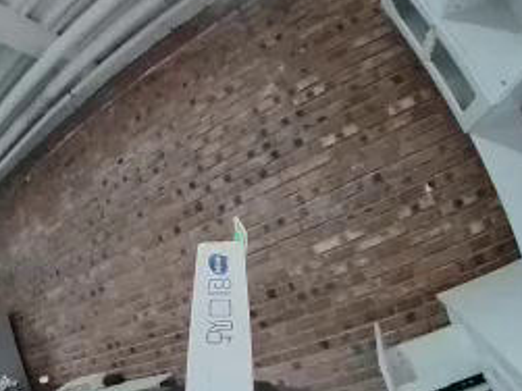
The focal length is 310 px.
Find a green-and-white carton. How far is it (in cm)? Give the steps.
Location: (219, 369)
Endpoints: (187, 368), (251, 366)
Size in the image = √((251 - 187)² + (368 - 366)²) = 64 px
Physical size ≈ 2.3 cm
Depth = focal length × physical size / size in the image = 310 × 2.3 / 64 = 11.1 cm
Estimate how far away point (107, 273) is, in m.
1.849
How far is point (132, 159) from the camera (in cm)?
176.8
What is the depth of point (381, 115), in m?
1.218
